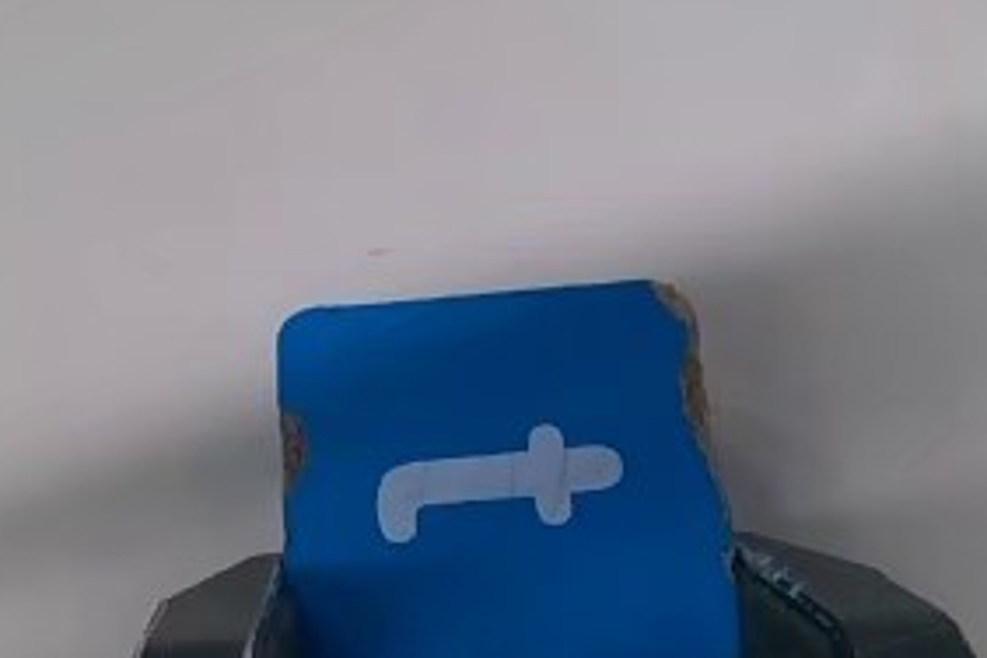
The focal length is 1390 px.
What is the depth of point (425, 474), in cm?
9.8
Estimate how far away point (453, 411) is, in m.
0.10
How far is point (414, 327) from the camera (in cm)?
11.1
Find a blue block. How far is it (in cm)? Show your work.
Pixel: (509, 519)
Opposite edges: (288, 527), (717, 491)
Size in the image = sqrt((717 - 288)^2 + (527 - 491)^2) = 431 px
Actual size: about 3.0 cm
Depth = focal length * actual size / size in the image = 1390 * 3.0 / 431 = 9.7 cm
